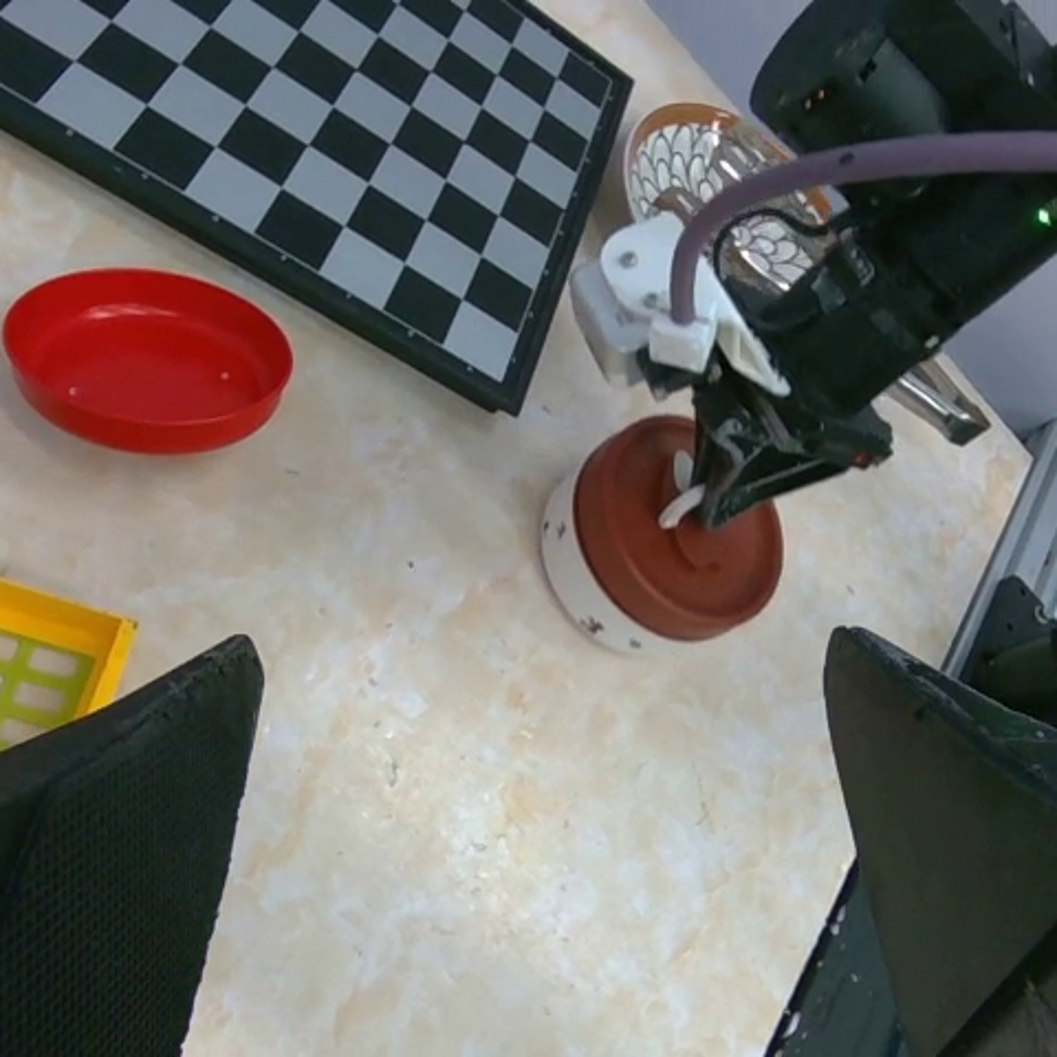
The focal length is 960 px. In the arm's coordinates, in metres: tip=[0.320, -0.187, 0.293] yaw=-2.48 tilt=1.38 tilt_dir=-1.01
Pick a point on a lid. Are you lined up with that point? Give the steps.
Lid: at (692, 578)
Going straight down, the gripper lands at: (217, 871)
Offset right in the image ≈ 0.189 m
Offset up in the image ≈ 0.140 m
Image right, in the arm's axes = (cos(yaw), sin(yaw)) = (cos(-2.48), sin(-2.48)) = (-0.789, -0.614)
Image up, in the arm's axes = (-sin(yaw), cos(yaw)) = (0.614, -0.789)
Move = offset right * image right + offset up * image up = 0.189 * (-0.789, -0.614) + 0.140 * (0.614, -0.789) = (-0.063, -0.227) m
New position = tip + move = (0.320, -0.187) + (-0.063, -0.227) = (0.257, -0.414) m
Distance to move = sqrt((-0.063)^2 + (-0.227)^2) = 0.236 m
Lined up (within 0.02 m)? 0.236 >= 0.02, so no
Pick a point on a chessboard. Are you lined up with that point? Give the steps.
Chessboard: at (366, 142)
Going straight down, the gripper lands at: (217, 871)
Offset right in the image ≈ 0.012 m
Offset up in the image ≈ 0.375 m
Image right, in the arm's axes = (cos(yaw), sin(yaw)) = (cos(-2.48), sin(-2.48)) = (-0.789, -0.614)
Image up, in the arm's axes = (-sin(yaw), cos(yaw)) = (0.614, -0.789)
Move = offset right * image right + offset up * image up = 0.012 * (-0.789, -0.614) + 0.375 * (0.614, -0.789) = (0.221, -0.303) m
New position = tip + move = (0.320, -0.187) + (0.221, -0.303) = (0.541, -0.490) m
Distance to move = sqrt(0.221^2 + (-0.303)^2) = 0.375 m
Lined up (within 0.02 m)? 0.375 >= 0.02, so no
